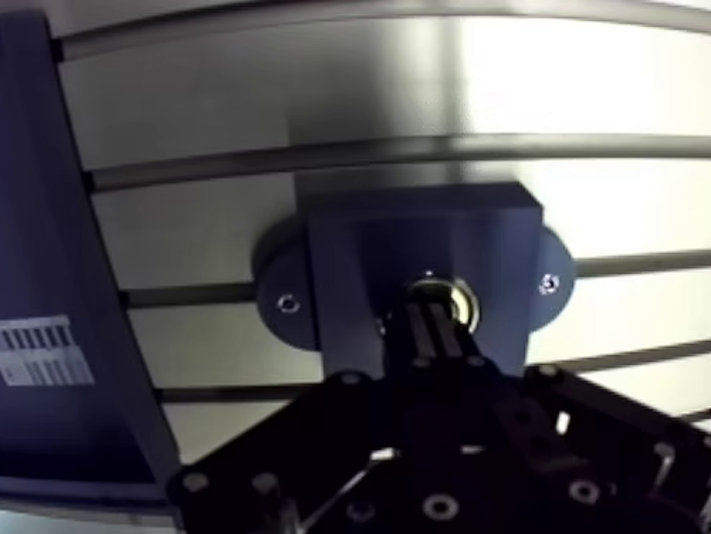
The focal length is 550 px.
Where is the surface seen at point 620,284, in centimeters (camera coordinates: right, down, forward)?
(11.1, 0.7, 20.8)

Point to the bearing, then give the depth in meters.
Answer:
(459,296), 0.175 meters

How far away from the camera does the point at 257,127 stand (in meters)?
0.173

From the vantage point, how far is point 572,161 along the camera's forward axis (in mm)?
183

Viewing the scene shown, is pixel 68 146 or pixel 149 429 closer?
pixel 68 146

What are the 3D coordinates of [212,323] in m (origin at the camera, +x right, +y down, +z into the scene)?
(-0.056, 0.022, 0.208)

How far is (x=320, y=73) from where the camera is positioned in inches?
6.52

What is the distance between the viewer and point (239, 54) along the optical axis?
16.1 cm

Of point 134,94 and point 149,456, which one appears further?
point 149,456

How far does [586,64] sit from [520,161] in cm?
4.3

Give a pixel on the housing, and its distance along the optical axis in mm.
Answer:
(423, 239), 167 mm

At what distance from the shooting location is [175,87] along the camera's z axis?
165 millimetres

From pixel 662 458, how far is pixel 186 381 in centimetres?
18.5

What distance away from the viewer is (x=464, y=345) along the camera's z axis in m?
0.153

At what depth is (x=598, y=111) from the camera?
0.570ft

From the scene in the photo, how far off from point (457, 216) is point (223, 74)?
8.7 centimetres

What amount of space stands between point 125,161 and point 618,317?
0.675 ft

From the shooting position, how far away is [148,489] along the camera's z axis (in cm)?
21.7
